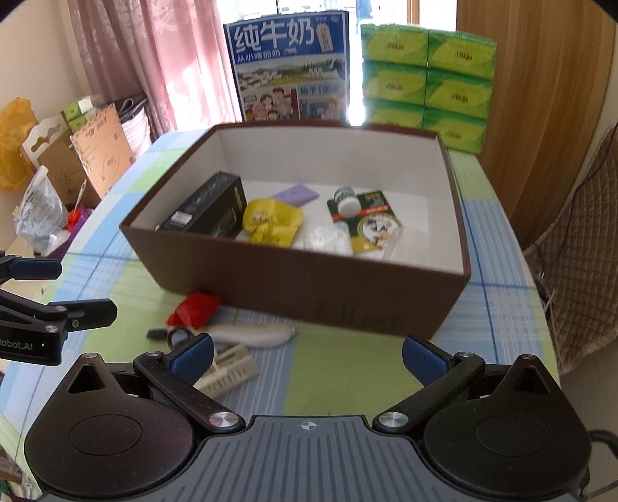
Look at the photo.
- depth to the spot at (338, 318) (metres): 0.29
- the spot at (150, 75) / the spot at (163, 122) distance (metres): 0.32
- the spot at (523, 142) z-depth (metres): 0.55
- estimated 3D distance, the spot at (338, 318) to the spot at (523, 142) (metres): 0.71
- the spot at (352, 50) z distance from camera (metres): 0.44
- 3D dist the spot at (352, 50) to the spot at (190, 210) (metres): 0.44
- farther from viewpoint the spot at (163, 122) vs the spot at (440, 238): spot at (163, 122)
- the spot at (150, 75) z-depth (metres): 1.16
